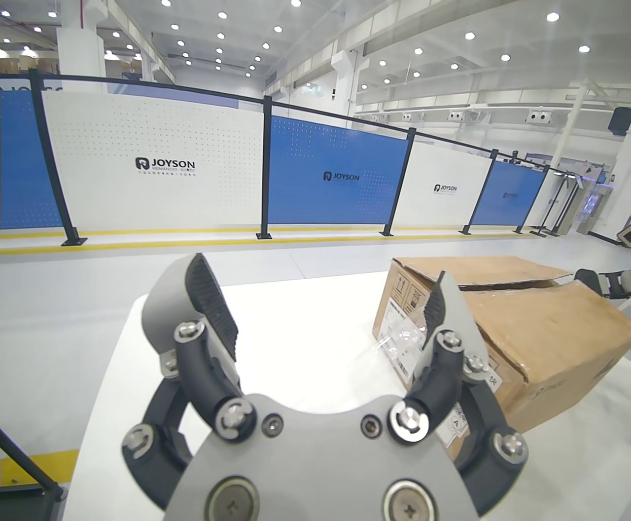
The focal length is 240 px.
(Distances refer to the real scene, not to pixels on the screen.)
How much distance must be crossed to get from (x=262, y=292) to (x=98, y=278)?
5.072 feet

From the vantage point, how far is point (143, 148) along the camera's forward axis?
1.660 m

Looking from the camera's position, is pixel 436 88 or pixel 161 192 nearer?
pixel 161 192

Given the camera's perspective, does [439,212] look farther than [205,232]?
Yes

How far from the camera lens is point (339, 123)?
2.126 meters

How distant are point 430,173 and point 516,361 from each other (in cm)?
290.5

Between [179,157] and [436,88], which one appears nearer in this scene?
[179,157]

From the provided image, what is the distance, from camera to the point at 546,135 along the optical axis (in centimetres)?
589.4

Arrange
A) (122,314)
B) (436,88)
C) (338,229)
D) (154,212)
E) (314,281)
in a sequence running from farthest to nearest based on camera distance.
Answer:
(436,88) → (338,229) → (154,212) → (122,314) → (314,281)

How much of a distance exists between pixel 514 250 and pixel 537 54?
24.163 ft

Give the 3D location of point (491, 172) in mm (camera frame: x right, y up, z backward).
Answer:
(2219, 1152, -3001)

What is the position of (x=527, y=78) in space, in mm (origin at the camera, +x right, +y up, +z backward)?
(6003, 5320, -6197)

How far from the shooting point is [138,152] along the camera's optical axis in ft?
5.463

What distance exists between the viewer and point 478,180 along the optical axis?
2.984 metres

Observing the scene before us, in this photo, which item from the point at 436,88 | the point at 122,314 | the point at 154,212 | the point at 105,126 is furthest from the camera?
the point at 436,88

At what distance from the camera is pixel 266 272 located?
175.5 cm

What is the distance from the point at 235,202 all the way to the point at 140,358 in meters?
1.925

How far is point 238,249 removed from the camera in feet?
6.622

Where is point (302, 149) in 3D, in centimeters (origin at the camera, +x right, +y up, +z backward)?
(-17.0, 98.6, -207.5)

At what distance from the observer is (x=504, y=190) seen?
3268mm

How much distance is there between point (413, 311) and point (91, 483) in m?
0.425

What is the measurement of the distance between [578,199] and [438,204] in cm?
372.3

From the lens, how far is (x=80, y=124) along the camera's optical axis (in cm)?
145.1
